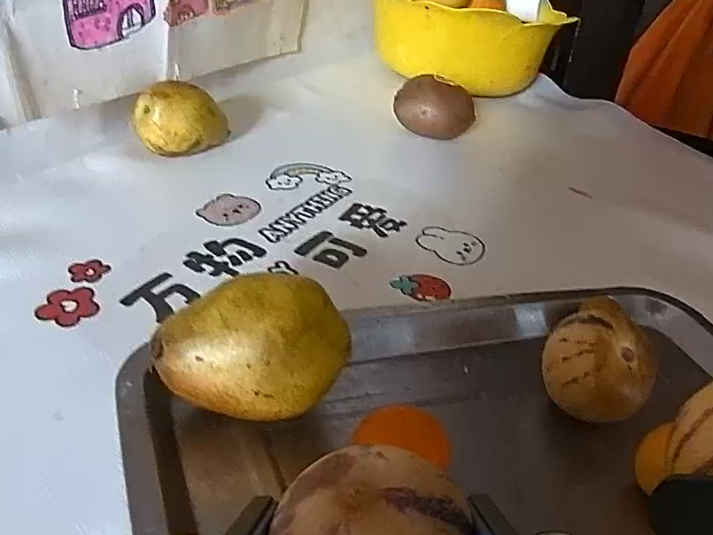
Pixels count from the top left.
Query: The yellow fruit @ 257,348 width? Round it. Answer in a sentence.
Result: My estimate is 6 cm.
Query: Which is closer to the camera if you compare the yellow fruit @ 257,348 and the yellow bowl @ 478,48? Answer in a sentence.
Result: That would be the yellow fruit.
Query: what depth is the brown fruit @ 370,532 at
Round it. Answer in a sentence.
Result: It's 12 cm away.
